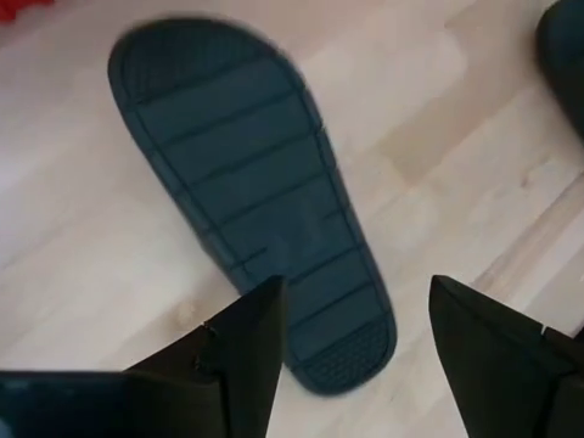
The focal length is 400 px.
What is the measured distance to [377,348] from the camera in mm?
270

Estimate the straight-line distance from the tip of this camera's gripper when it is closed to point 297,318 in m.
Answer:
0.15

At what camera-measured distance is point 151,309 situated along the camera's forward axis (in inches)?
11.34

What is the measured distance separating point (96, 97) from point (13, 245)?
0.12 m

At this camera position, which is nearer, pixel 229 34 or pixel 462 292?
pixel 462 292

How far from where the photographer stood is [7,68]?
30.6cm

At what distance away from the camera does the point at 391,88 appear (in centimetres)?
34.4

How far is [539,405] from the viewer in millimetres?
59

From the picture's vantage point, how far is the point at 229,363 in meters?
0.07

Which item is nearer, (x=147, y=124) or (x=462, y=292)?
(x=462, y=292)

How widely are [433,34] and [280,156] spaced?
0.23m

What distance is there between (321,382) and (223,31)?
23.1 centimetres

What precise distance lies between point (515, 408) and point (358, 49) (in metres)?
0.34

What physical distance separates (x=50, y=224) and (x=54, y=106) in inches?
3.57

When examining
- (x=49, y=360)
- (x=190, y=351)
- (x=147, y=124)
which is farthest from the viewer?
(x=49, y=360)

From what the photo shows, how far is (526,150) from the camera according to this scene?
350mm

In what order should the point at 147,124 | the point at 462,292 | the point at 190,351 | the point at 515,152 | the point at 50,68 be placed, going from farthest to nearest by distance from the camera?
1. the point at 515,152
2. the point at 50,68
3. the point at 147,124
4. the point at 462,292
5. the point at 190,351

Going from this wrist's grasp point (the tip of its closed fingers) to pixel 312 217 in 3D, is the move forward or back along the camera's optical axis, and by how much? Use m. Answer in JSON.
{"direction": "forward", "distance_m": 0.138}

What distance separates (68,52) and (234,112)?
17.5cm

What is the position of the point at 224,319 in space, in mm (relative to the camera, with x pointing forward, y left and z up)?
(76, 13, -19)

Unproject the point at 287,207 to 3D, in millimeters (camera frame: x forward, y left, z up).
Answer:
(242, 2, 7)

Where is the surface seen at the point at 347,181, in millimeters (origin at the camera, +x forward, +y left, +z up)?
(323, -46, 31)

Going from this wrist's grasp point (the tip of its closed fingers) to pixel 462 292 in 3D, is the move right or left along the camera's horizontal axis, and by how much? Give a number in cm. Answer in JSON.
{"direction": "right", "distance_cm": 2.4}

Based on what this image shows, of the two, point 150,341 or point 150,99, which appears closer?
point 150,99

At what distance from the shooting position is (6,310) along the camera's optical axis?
0.28m

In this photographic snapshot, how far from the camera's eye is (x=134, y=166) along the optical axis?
30.5 centimetres

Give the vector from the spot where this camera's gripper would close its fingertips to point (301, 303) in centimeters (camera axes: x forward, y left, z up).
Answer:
(14.1, 0.9, -3.4)
